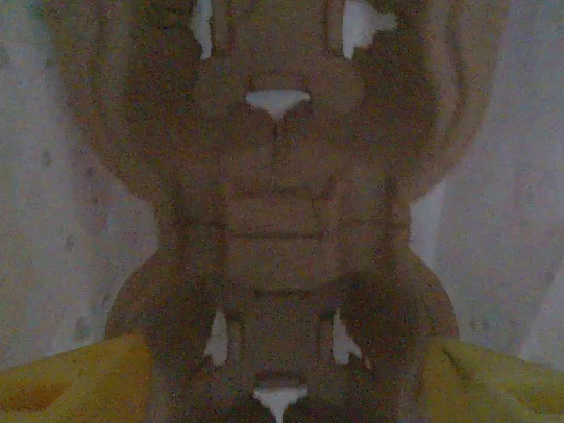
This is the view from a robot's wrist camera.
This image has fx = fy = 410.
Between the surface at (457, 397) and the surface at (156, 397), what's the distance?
6.6 cm
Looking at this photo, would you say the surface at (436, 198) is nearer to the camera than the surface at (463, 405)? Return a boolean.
False
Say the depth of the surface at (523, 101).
14.6 cm
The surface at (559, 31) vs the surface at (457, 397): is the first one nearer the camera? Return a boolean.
False
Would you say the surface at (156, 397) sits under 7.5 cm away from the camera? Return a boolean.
False
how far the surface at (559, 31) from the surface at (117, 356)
16.4 cm
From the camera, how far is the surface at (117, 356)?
7.9 cm
